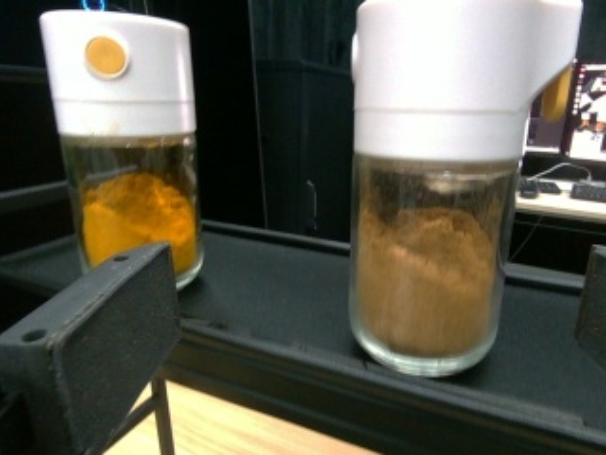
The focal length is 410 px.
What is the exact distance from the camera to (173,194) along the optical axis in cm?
18.8

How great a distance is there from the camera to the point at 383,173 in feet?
0.41

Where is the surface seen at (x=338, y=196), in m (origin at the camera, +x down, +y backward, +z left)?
(-0.136, -1.786, -0.156)

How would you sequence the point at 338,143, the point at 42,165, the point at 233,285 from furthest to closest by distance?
the point at 338,143
the point at 42,165
the point at 233,285

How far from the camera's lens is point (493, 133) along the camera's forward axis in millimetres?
115

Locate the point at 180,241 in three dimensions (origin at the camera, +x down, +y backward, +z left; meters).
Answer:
(0.007, -0.198, 0.057)

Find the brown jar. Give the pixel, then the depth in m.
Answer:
(438, 275), 0.128 m

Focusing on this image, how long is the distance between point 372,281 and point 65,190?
0.715 ft

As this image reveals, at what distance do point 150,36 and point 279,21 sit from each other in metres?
2.12

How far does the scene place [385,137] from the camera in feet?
0.40

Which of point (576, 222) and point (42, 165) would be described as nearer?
point (42, 165)

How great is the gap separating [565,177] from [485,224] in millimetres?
1676

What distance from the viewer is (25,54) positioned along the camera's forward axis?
41.43 inches

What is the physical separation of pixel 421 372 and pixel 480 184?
0.07 meters

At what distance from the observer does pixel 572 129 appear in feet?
4.53

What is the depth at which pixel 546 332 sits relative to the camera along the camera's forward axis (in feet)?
0.55

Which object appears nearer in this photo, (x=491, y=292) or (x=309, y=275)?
(x=491, y=292)

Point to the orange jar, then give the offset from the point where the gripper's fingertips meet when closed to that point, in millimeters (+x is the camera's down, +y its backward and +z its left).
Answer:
(133,190), offset (-24, -69, 90)

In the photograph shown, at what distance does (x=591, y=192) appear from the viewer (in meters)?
1.25
